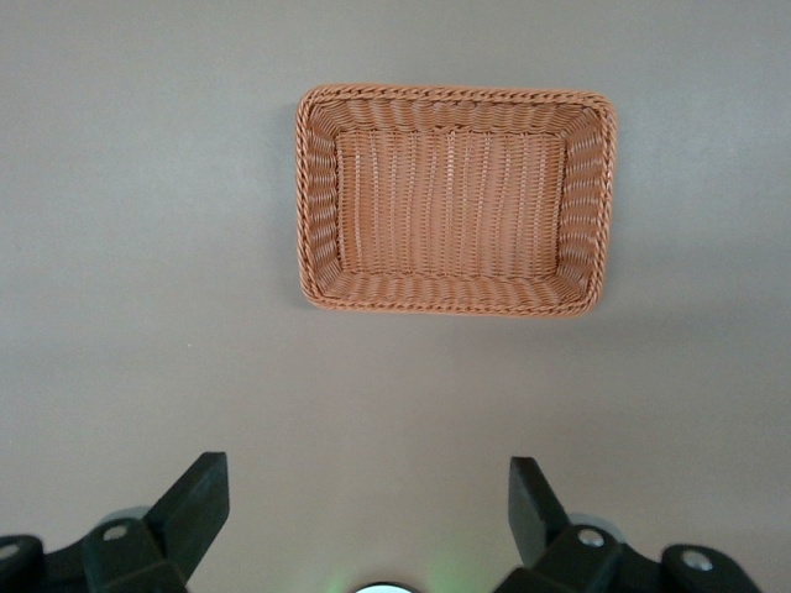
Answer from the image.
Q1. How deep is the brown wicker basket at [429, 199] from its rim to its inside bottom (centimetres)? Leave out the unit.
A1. 6.2

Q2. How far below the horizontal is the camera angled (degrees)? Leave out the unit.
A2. 79

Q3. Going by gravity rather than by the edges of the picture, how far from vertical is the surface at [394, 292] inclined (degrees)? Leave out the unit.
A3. 24

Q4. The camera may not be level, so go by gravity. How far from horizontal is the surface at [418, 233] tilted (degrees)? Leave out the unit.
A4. 0

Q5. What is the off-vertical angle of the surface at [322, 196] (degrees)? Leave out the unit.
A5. 23

